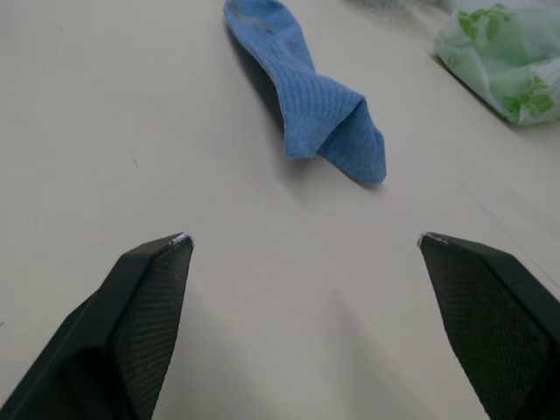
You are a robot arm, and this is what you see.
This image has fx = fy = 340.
Q1. depth of the spot at (326,129)
A: 393 millimeters
B: 861 millimeters
C: 180 millimeters
D: 1883 millimeters
A1. C

Q2. Any idea how far the spot at (486,227) is from the spot at (318,219)?
A: 231 millimeters
B: 147 millimeters
C: 362 millimeters
D: 567 millimeters
A2. B

Q3. How far off is the spot at (443,269) from whoever took this picture?
A: 157 millimeters
B: 276 millimeters
C: 89 millimeters
D: 51 millimeters
A3. C

Q4. Is the gap between the camera and the spot at (139,255) smaller than 60 millimeters?
A: Yes
B: No
A4. B

Q5. Any idea how far the spot at (246,142) is from the spot at (444,83)?
A: 448 millimeters
B: 313 millimeters
A5. B

Q6. Measure the spot at (326,129) to the spot at (139,255), straight line.
A: 20 millimeters
B: 38 millimeters
C: 130 millimeters
D: 70 millimeters
A6. C

Q7. How far away does the spot at (444,83) sit from the point where this was shot?
A: 238 millimeters
B: 392 millimeters
A7. B

Q8. i need the depth for the spot at (486,227)
A: 362 millimeters
B: 245 millimeters
A8. B

